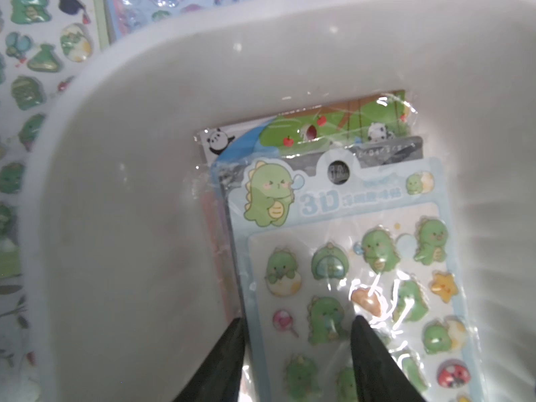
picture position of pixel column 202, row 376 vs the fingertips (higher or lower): Lower.
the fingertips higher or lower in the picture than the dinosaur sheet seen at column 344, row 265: Lower.
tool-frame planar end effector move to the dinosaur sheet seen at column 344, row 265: Right 0.02 meters and up 0.03 meters.
